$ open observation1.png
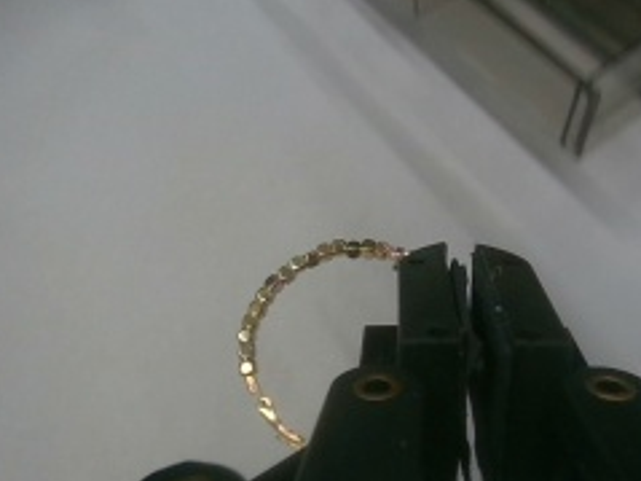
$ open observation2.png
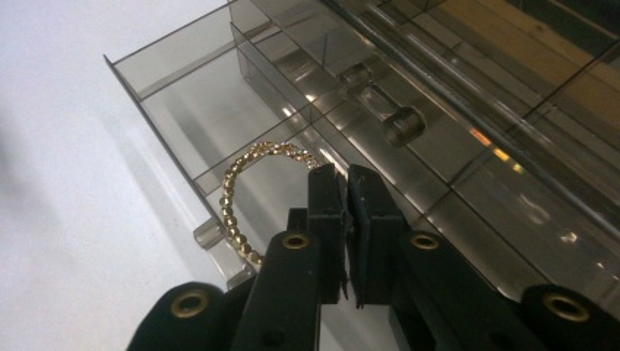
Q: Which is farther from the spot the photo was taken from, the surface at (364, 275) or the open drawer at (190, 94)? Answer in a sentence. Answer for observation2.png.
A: My answer is the open drawer at (190, 94).
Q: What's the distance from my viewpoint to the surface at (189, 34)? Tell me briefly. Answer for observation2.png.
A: Roughly 6.6 inches.
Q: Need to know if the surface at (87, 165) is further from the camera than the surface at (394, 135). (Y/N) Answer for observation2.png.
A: Y.
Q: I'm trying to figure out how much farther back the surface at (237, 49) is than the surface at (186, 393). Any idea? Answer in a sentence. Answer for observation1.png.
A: Depth difference is 2.8 inches.
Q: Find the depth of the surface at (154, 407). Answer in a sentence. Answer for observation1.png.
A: Its depth is about 7.3 inches.
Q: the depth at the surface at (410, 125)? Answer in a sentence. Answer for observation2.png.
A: It's about 4.2 inches away.
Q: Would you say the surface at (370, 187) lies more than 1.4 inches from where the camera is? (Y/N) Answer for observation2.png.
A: Y.
